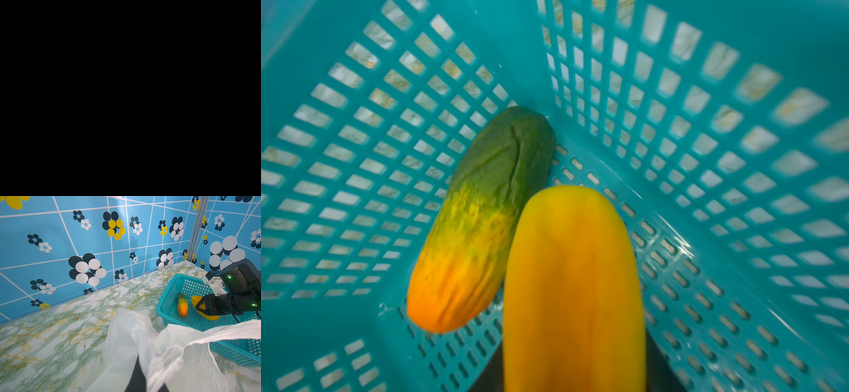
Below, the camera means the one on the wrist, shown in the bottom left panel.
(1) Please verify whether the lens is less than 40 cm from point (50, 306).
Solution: No
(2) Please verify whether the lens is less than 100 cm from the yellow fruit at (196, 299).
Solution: Yes
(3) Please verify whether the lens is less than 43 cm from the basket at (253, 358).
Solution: Yes
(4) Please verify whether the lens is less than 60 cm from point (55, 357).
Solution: Yes
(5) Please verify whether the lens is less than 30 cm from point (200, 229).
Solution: No
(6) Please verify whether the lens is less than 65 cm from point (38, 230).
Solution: Yes
